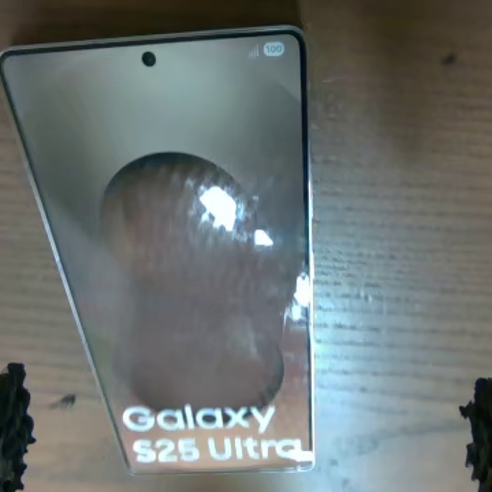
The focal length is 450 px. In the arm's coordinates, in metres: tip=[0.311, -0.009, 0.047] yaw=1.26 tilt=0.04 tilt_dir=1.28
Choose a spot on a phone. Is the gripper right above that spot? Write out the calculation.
Phone: at (161, 116)
Spot straight below the gripper: (251, 287)
Offset right in the image ~ -0.023 m
Offset up in the image ~ 0.052 m
Image right, in the arm's axes = (cos(yaw), sin(yaw)) = (cos(1.26), sin(1.26)) = (0.306, 0.952)
Image up, in the arm's axes = (-sin(yaw), cos(yaw)) = (-0.952, 0.306)
Move = offset right * image right + offset up * image up = -0.023 * (0.306, 0.952) + 0.052 * (-0.952, 0.306) = (-0.057, -0.006) m
New position = tip + move = (0.311, -0.009) + (-0.057, -0.006) = (0.254, -0.015) m
Distance to move = sqrt((-0.057)**2 + (-0.006)**2) = 0.057 m
Lined up (within 0.02 m)? 0.057 >= 0.02, so no
